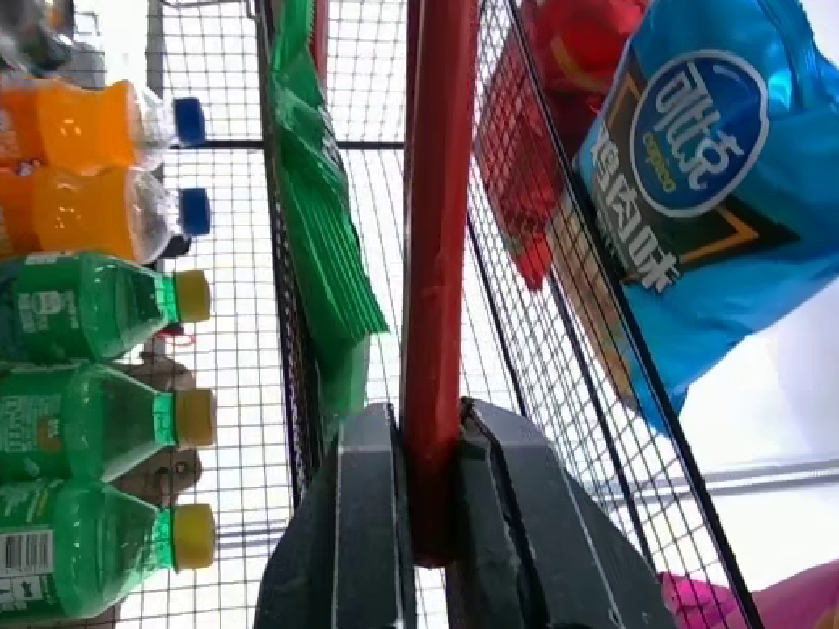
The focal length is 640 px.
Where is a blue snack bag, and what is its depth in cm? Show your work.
Position in the image: (695, 188)
Edges: (624, 53), (807, 299)
Span in the image = sqrt((807 - 624)^2 + (299 - 53)^2) = 307 px
True span ≈ 11.9 cm
Depth = focal length * true span / span in the image = 640 * 11.9 / 307 = 24.8 cm
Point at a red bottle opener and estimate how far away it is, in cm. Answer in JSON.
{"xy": [437, 219], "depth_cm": 7.6}
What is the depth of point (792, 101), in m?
0.20
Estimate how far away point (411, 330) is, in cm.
7.7
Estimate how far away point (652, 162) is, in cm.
24.3
